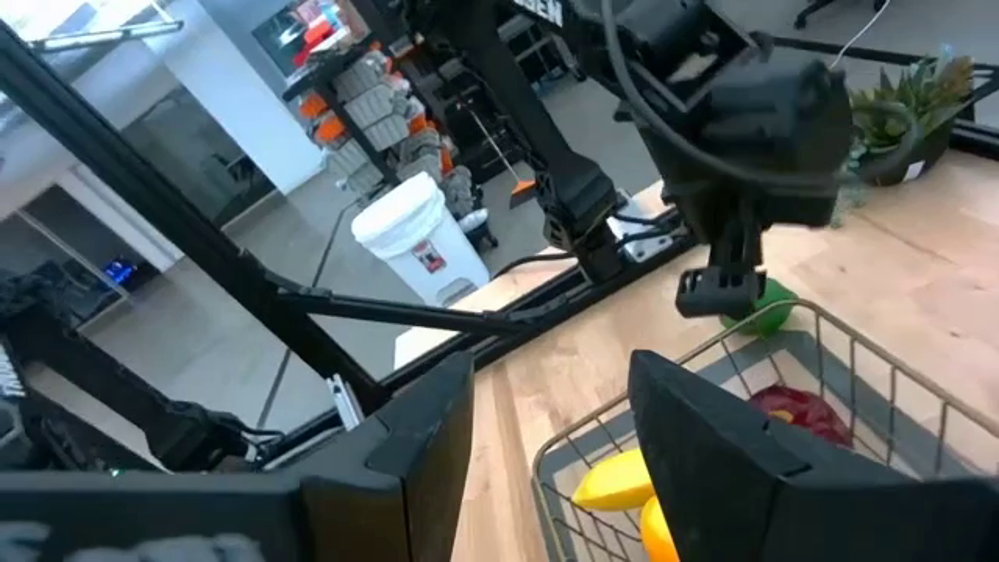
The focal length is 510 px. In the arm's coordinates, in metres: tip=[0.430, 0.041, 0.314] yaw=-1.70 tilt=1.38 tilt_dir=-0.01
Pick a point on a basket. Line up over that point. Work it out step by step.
Basket: pixel (921, 431)
Where the gripper would land: below the picture
Error right in the picture ≈ 0.130 m
Error up in the picture ≈ 0.156 m
Picture right, in the arm's axes = (cos(yaw), sin(yaw)) = (cos(-1.70), sin(-1.70)) = (-0.129, -0.992)
Picture up, in the arm's axes = (-sin(yaw), cos(yaw)) = (0.992, -0.129)
Move = error right * picture right + error up * picture up = 0.130 * (-0.129, -0.992) + 0.156 * (0.992, -0.129) = (0.138, -0.149) m
Goal = tip + move = (0.430, 0.041) + (0.138, -0.149) = (0.568, -0.108) m
Length of the move = sqrt(0.138^2 + (-0.149)^2) = 0.203 m
Lined up already (within 0.02 m)? 0.203 >= 0.02, so no
